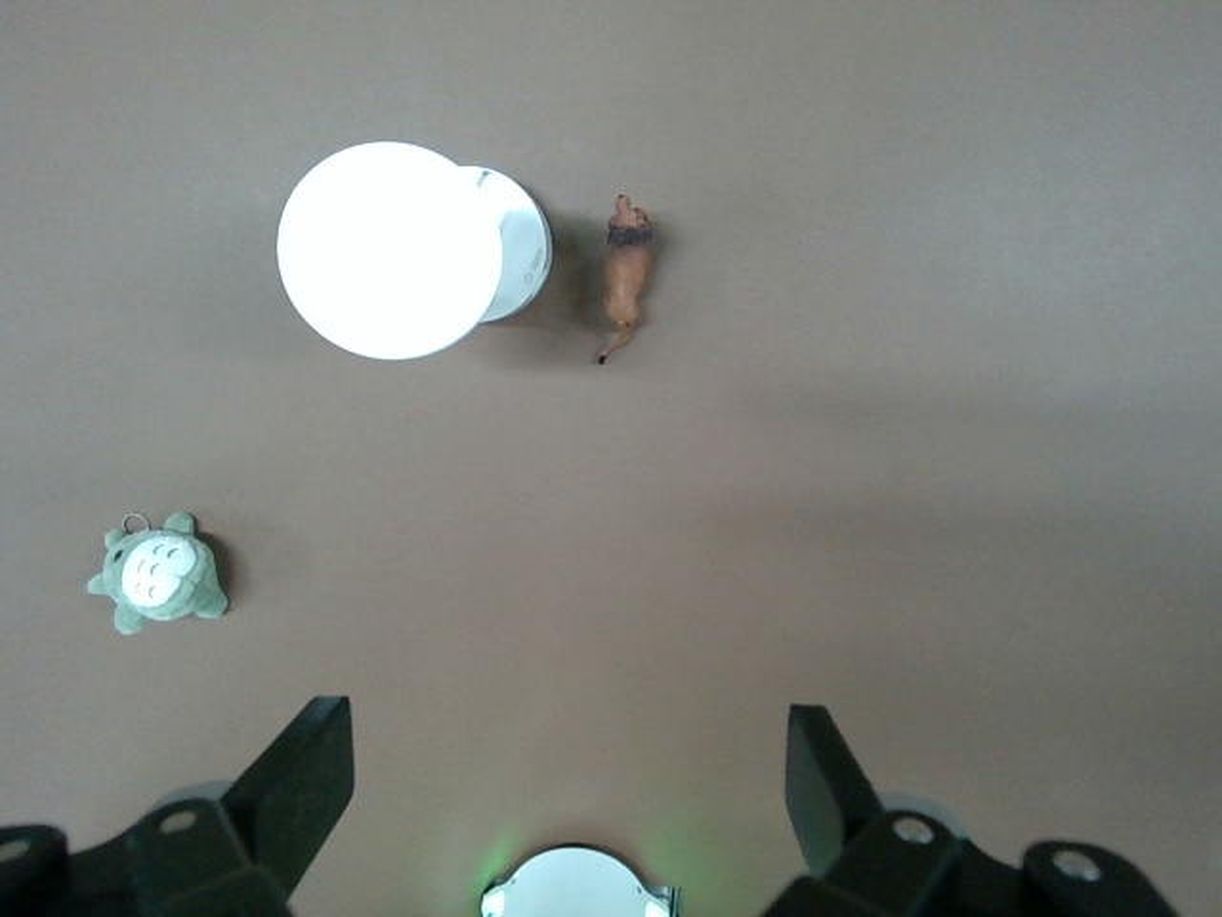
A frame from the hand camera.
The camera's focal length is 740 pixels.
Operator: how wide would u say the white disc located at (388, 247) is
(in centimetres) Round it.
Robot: 12cm wide.
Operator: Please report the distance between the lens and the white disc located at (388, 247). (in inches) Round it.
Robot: That's 15in.
